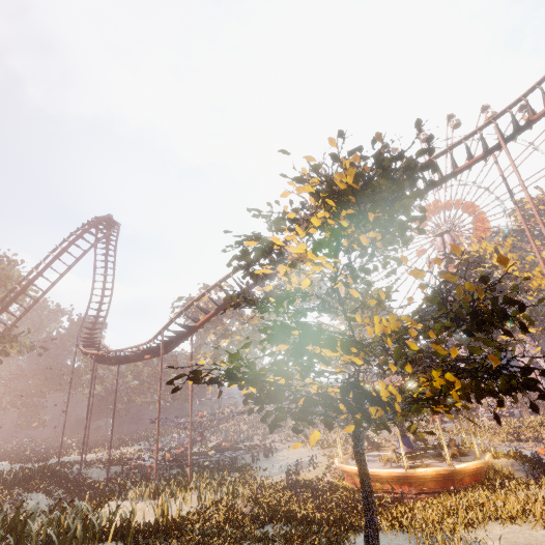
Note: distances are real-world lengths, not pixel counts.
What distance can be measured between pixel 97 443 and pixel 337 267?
57.8 metres

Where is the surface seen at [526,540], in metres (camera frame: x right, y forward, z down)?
(5.81, 8.01, 6.07)

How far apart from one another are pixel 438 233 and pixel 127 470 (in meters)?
51.1

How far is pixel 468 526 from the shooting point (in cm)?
884

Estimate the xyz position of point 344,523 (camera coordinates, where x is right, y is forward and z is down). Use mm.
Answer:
(2105, 10184, 7272)

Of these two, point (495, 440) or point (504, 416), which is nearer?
point (495, 440)

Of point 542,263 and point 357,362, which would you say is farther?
point 542,263

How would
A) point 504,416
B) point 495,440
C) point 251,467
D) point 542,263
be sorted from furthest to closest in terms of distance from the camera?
1. point 504,416
2. point 495,440
3. point 251,467
4. point 542,263

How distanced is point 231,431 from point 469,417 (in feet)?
124

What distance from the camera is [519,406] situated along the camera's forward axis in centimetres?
4268

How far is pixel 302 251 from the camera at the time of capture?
5539 mm

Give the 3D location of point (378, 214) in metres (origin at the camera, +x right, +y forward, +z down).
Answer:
(1.79, 5.53, -0.99)

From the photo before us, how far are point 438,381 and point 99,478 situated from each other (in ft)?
114

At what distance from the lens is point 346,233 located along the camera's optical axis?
5.86 m

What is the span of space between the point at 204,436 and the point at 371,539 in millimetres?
31708

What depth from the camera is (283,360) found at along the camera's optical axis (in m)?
4.64

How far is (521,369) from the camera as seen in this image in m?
4.64

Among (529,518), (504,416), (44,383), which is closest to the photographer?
(529,518)

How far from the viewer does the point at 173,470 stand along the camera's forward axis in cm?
2955

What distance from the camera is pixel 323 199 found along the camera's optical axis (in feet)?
18.9

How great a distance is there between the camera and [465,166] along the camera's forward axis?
18.2 metres

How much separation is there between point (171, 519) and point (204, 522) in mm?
1388

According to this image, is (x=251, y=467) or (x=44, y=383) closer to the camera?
(x=251, y=467)
